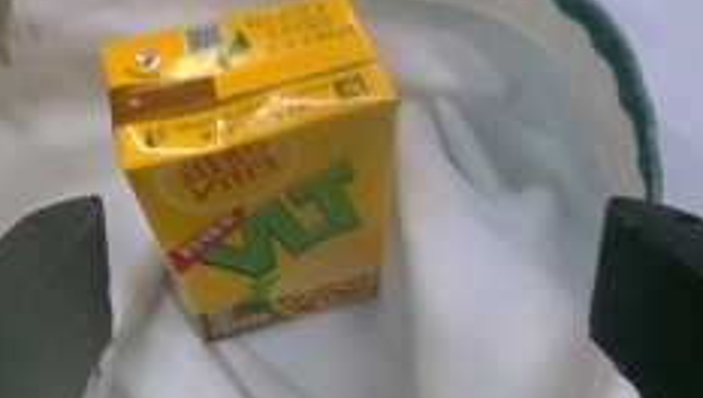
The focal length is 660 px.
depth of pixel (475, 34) around 22.6 cm
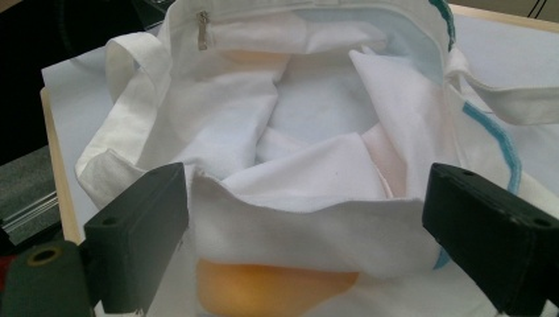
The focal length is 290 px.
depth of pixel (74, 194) around 25.6 cm
